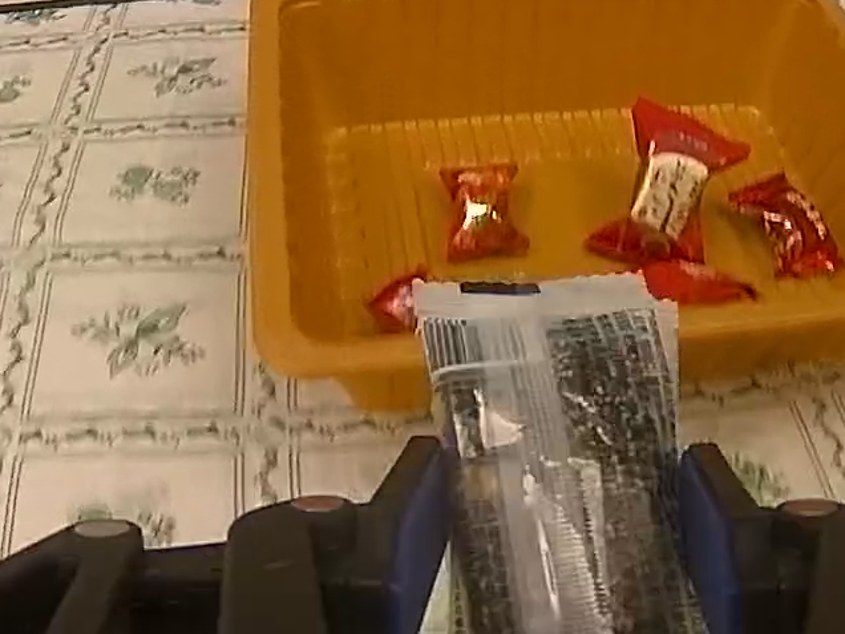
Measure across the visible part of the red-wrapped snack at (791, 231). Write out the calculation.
Real span: about 5.1 cm
Endpoints: (756, 181), (821, 275)
Span in pixels = sqrt((821 - 756)^2 + (275 - 181)^2) = 114 px
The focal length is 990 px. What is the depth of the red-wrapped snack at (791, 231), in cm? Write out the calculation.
Depth = focal length * real span / span in pixels = 990 * 5.1 / 114 = 44.3 cm
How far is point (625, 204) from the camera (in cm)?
43.5
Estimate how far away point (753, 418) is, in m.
0.36
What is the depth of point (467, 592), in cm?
13.6
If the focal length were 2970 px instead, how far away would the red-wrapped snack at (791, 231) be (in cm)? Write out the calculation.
Depth = focal length * real span / span in pixels = 2970 * 5.1 / 114 = 132.9 cm
